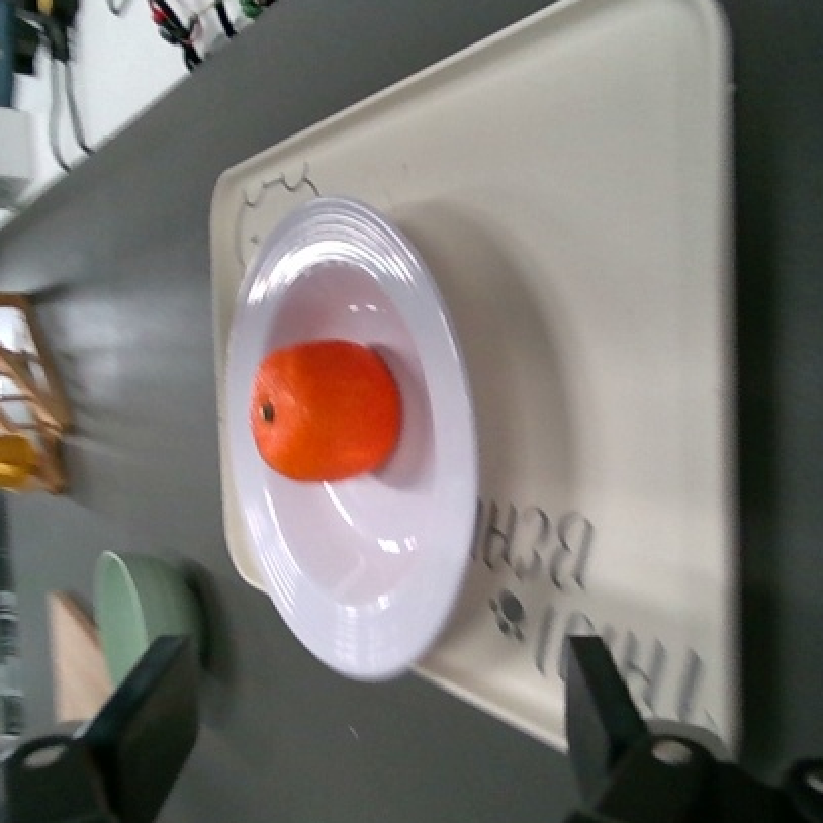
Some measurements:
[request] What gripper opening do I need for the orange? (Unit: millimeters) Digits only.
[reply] 69
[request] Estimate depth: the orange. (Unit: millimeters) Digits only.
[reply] 339
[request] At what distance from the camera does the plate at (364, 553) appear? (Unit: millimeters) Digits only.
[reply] 410
